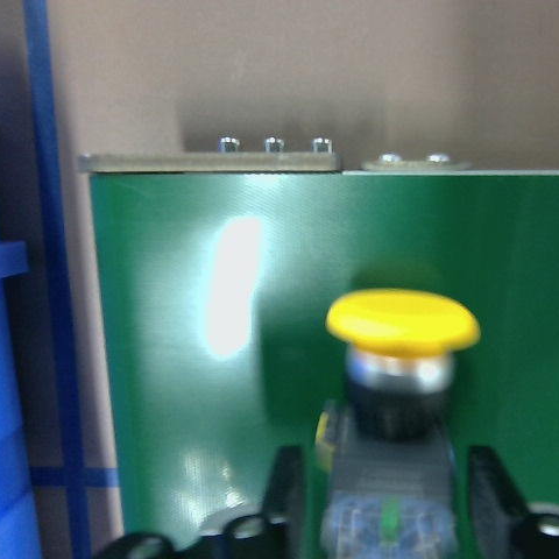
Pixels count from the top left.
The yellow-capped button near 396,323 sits 4.6cm from the gripper's fingertips.
